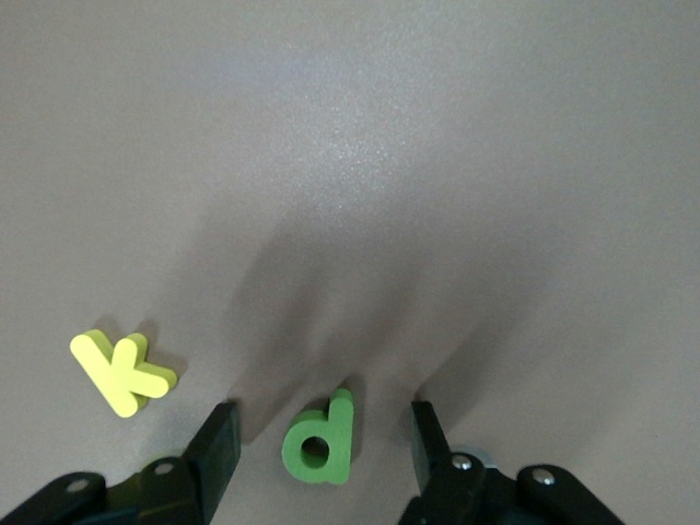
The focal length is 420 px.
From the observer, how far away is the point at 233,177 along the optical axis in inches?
5.68

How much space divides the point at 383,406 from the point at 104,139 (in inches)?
5.29

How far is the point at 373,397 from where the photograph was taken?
152 mm

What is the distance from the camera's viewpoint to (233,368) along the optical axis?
0.151 meters

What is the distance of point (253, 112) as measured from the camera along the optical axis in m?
0.142

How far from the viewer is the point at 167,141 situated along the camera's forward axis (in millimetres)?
143

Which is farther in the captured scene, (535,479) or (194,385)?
(194,385)

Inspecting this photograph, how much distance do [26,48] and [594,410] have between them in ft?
0.765

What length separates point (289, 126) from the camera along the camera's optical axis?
142 mm

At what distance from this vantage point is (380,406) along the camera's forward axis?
15.2cm

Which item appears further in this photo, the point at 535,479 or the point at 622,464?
the point at 622,464

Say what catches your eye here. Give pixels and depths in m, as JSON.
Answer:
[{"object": "green letter", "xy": [319, 443], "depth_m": 0.154}]

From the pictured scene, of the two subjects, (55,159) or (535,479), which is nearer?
(535,479)

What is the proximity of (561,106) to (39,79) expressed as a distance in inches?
6.92

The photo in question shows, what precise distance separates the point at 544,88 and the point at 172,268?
141mm

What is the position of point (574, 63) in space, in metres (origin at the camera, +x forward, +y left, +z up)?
(0.139, -0.074, 0.066)

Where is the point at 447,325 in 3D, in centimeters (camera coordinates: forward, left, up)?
(14.9, -3.4, -2.1)

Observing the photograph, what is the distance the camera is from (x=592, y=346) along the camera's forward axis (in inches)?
5.86
